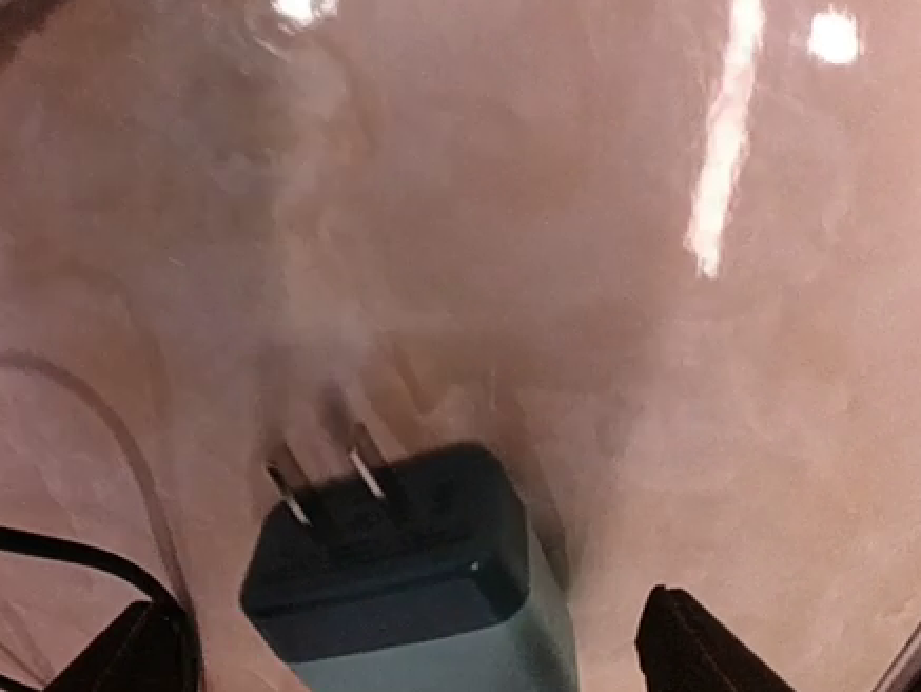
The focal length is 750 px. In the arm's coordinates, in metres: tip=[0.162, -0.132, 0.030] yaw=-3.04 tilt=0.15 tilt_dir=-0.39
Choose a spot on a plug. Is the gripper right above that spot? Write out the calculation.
Plug: pixel (403, 591)
Going straight down, the gripper lands at: (408, 636)
Error right in the image: about -0.001 m
Error up in the image: about 0.009 m
Image right, in the arm's axes = (cos(yaw), sin(yaw)) = (cos(-3.04), sin(-3.04)) = (-0.995, -0.101)
Image up, in the arm's axes = (-sin(yaw), cos(yaw)) = (0.101, -0.995)
Move = error right * image right + error up * image up = -0.001 * (-0.995, -0.101) + 0.009 * (0.101, -0.995) = (0.002, -0.009) m
Target = tip + move = (0.162, -0.132) + (0.002, -0.009) = (0.164, -0.141) m
Distance to move = sqrt(0.002^2 + (-0.009)^2) = 0.009 m
Lined up (within 0.02 m)? 0.009 < 0.02, so yes
